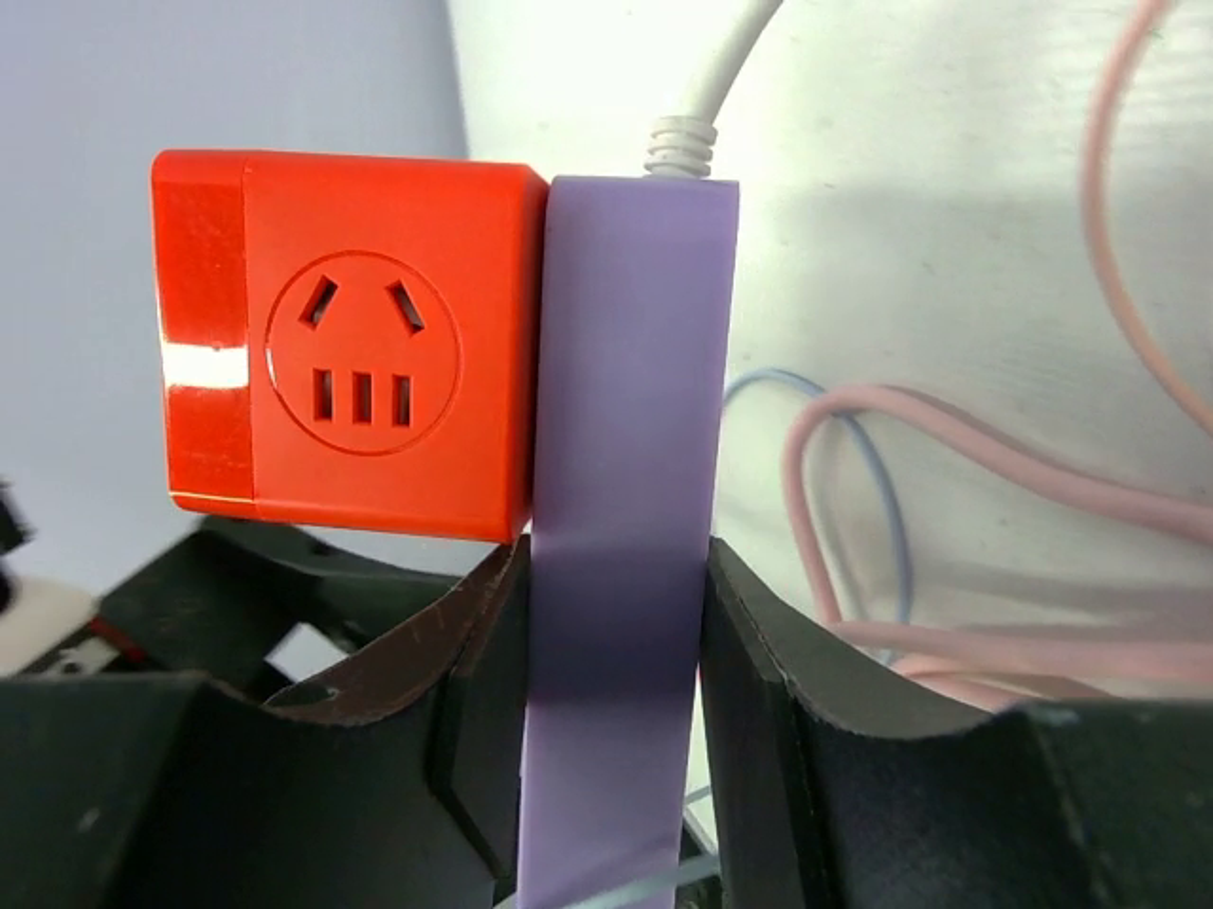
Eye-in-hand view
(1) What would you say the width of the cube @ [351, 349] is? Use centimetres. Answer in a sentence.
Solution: The cube @ [351, 349] measures 5.8 centimetres across.
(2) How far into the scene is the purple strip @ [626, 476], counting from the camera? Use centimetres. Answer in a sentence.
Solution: The purple strip @ [626, 476] appears at a camera distance of 12.3 centimetres.
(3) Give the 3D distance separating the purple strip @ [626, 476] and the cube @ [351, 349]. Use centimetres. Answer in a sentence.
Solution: The 3D distance between the purple strip @ [626, 476] and the cube @ [351, 349] comes to 4.7 centimetres.
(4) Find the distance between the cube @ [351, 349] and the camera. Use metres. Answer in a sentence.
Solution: The cube @ [351, 349] appears at a camera distance of 0.113 metres.
